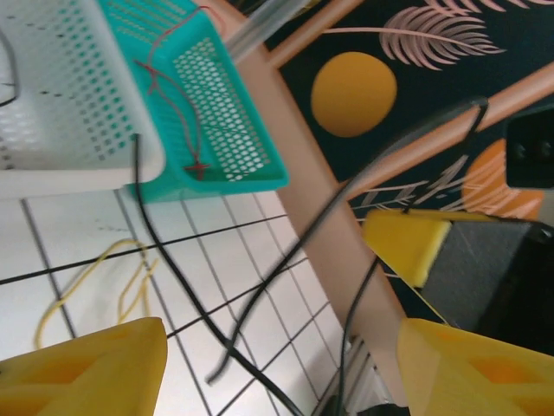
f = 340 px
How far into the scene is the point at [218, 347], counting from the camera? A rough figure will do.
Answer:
41 centimetres
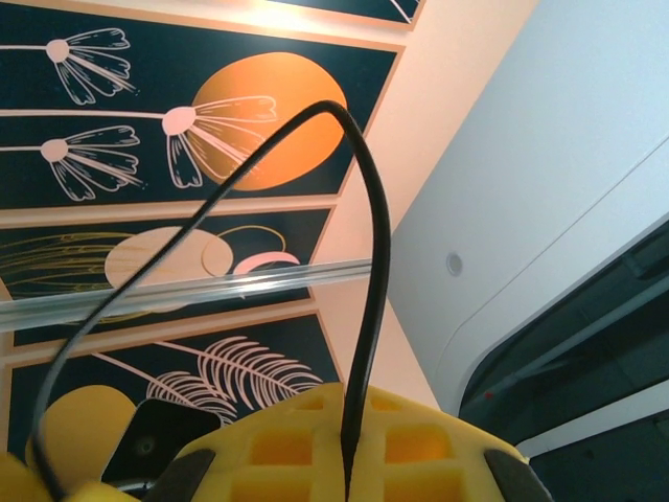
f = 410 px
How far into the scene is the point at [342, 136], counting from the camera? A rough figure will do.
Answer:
72 centimetres
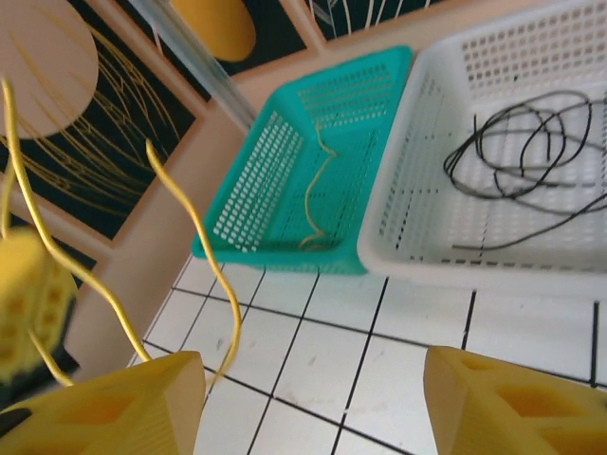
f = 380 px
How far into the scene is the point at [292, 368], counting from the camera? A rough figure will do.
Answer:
45 centimetres
